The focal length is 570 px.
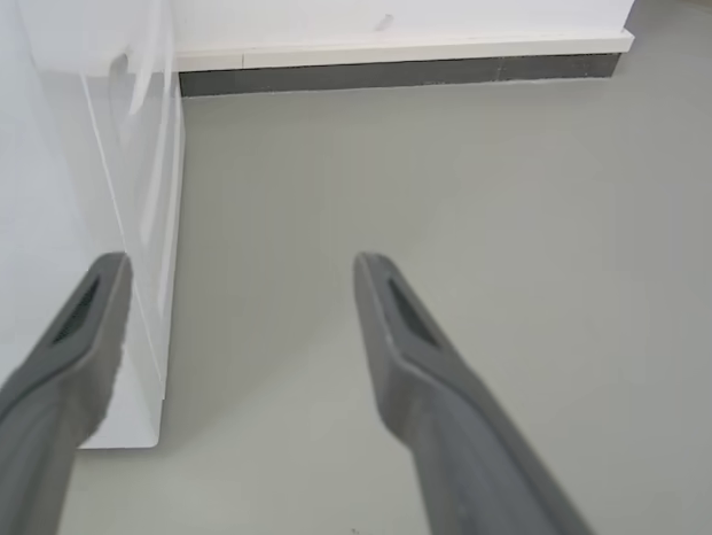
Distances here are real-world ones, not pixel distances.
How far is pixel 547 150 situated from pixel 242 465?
60.3cm

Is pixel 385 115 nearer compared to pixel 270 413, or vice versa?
pixel 270 413

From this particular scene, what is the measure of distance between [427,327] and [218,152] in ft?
2.44

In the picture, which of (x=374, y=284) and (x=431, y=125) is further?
(x=431, y=125)

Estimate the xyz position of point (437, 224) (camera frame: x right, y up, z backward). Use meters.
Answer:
(0.096, 0.054, -0.726)

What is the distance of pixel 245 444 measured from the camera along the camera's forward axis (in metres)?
0.51

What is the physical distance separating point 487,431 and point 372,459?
0.47m

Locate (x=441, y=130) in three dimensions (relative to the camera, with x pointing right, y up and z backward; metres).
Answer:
(0.122, 0.203, -0.861)

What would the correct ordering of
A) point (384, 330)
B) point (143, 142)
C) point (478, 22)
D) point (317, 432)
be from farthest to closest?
point (478, 22), point (317, 432), point (143, 142), point (384, 330)

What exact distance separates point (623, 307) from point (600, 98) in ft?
1.39

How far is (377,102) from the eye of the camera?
0.90m

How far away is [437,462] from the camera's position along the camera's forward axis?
0.08 m

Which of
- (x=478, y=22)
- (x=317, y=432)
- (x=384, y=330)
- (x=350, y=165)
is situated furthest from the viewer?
(x=478, y=22)

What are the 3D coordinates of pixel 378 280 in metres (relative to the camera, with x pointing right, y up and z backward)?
(0.004, -0.002, -0.103)

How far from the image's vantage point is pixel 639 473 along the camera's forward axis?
545mm

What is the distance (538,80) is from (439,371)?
97.5cm

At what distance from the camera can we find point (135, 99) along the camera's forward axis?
16.20 inches

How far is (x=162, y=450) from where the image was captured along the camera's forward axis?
49.5cm

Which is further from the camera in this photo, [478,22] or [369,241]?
[478,22]

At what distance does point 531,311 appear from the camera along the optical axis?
65.2cm

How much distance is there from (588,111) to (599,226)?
256mm

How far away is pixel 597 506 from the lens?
0.52 metres

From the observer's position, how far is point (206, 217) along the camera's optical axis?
699mm
